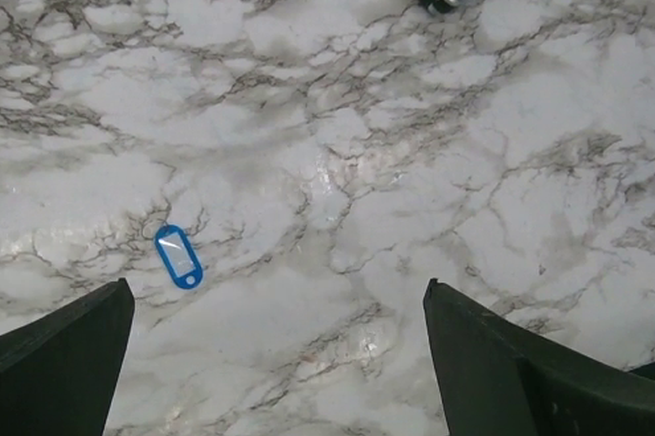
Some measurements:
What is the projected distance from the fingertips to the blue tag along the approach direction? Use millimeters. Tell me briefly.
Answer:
Roughly 147 millimeters.
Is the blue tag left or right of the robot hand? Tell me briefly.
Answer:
The blue tag? left.
